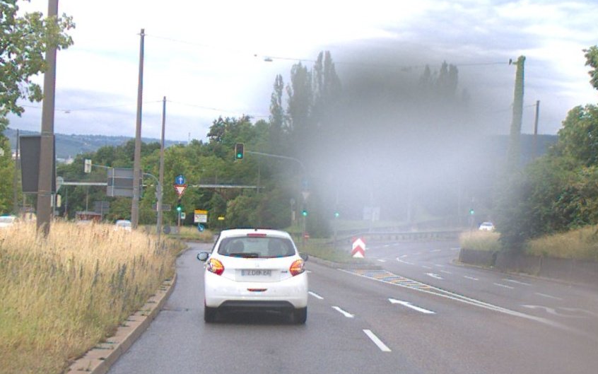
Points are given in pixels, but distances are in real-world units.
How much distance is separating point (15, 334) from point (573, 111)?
97.9 ft

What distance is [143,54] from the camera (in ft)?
213

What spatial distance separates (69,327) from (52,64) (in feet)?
64.5

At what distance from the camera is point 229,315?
17.9 m

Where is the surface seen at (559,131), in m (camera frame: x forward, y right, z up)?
(39.37, 8.94, 1.81)

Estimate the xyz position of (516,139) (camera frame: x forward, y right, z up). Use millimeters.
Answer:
(68019, 12868, 2657)

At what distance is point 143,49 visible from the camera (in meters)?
65.0

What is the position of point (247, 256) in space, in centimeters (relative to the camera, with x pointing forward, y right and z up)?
(1749, -80, -102)

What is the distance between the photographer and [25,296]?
52.8 feet

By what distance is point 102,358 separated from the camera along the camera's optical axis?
1195 cm

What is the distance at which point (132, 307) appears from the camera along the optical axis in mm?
18048

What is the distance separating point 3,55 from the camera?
84.0 ft

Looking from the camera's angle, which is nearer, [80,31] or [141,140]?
[80,31]

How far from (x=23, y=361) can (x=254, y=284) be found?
265 inches

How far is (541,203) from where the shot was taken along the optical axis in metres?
54.8

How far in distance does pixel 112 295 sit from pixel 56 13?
1632 cm

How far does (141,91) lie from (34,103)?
3935cm

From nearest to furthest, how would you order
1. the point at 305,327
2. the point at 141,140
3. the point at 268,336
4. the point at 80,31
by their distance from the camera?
the point at 268,336 → the point at 305,327 → the point at 80,31 → the point at 141,140

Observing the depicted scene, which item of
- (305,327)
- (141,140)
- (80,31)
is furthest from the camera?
(141,140)

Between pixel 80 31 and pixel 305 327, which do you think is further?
pixel 80 31

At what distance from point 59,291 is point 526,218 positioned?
40451 mm

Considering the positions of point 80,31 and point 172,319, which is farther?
point 80,31

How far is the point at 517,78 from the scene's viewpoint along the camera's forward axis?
67971 millimetres
